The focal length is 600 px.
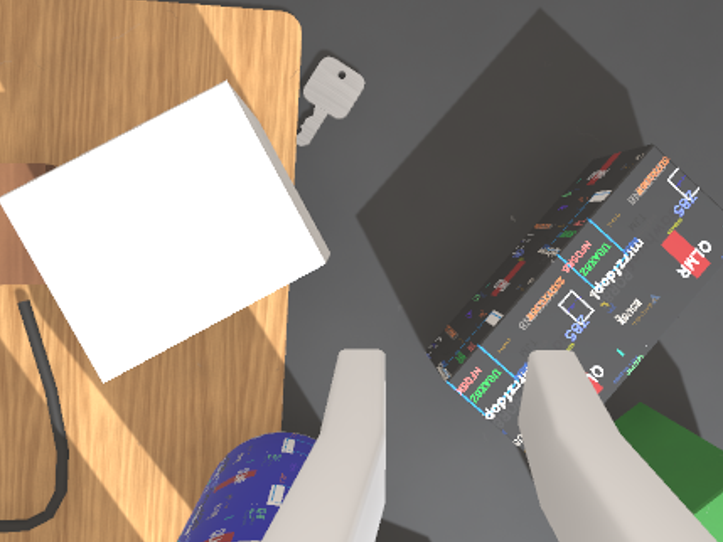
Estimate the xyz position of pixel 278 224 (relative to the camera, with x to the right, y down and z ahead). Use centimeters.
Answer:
(-2.9, -1.7, 21.1)

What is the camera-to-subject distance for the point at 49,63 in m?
0.28

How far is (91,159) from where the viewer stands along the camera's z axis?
208mm

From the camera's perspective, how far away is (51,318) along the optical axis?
294mm

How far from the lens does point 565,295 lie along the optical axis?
242 millimetres

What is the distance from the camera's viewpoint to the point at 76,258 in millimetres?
210

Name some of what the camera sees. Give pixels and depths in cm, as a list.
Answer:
- can (224, 541): 19.8 cm
- key (329, 95): 28.9 cm
- box (166, 229): 21.0 cm

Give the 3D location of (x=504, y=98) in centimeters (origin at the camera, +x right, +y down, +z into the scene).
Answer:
(7.3, -8.8, 29.5)

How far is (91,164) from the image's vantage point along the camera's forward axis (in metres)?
0.21

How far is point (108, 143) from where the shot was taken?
0.681 ft

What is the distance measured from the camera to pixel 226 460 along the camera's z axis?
0.29 metres

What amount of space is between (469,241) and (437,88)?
79 millimetres
